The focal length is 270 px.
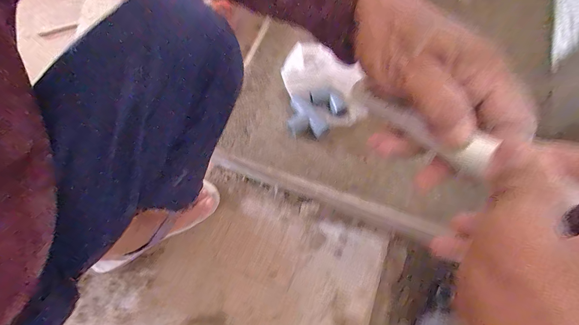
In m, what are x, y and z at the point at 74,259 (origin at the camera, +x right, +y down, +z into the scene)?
(-0.275, 0.125, 0.335)

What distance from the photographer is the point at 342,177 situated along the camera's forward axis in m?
0.449

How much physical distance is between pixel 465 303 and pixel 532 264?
12.2cm

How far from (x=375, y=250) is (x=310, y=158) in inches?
8.28

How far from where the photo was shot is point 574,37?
1.835ft

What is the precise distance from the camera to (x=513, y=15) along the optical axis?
55.5 centimetres

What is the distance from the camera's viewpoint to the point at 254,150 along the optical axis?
47.2 centimetres

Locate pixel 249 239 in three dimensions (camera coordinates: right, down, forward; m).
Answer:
(-0.077, 0.148, 0.511)

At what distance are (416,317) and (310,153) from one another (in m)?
0.360

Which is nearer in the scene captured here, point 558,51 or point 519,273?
point 519,273

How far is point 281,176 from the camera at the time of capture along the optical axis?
46.4cm

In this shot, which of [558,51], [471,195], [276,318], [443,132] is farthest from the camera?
[558,51]

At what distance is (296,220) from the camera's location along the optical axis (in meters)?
0.513

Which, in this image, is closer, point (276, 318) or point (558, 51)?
point (276, 318)

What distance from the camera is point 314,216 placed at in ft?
1.667

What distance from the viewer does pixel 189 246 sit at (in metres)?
0.496

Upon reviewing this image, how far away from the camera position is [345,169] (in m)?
0.453

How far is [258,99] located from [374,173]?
0.805 ft

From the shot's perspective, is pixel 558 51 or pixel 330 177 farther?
pixel 558 51

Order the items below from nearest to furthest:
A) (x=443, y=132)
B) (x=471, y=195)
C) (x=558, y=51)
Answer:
(x=443, y=132) < (x=471, y=195) < (x=558, y=51)

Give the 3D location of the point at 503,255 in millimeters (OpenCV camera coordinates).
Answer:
(347, 150, 439)

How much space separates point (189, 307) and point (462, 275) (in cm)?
48.3

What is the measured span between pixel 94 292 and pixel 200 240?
0.674 feet
